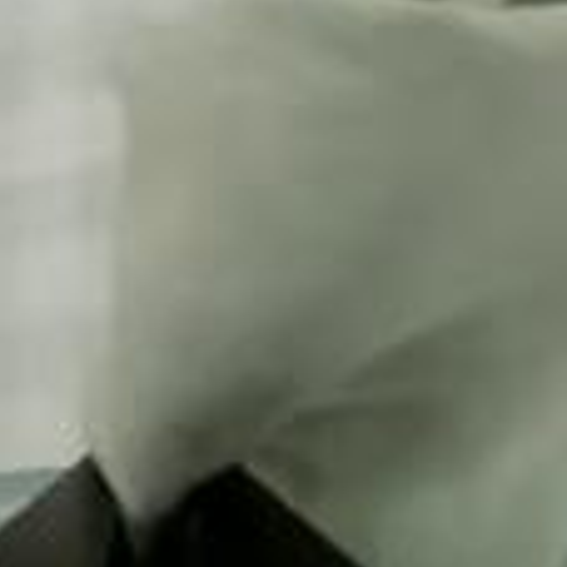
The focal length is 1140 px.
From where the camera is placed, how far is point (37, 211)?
58.0cm

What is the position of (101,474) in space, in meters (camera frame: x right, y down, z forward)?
(-0.028, 0.029, 0.173)

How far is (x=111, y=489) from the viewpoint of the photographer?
16.8cm

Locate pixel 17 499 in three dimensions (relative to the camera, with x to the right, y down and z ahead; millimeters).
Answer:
(-134, 110, 569)

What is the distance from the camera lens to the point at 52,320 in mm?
568

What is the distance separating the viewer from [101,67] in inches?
22.45

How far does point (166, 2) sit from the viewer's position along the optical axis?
55.5 centimetres

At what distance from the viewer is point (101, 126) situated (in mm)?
565

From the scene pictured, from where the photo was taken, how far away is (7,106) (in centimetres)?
59.9

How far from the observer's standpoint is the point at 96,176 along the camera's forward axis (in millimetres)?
564

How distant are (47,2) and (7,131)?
7.2cm

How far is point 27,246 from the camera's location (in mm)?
581

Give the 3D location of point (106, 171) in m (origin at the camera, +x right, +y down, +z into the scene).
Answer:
(-0.088, -0.056, 0.561)
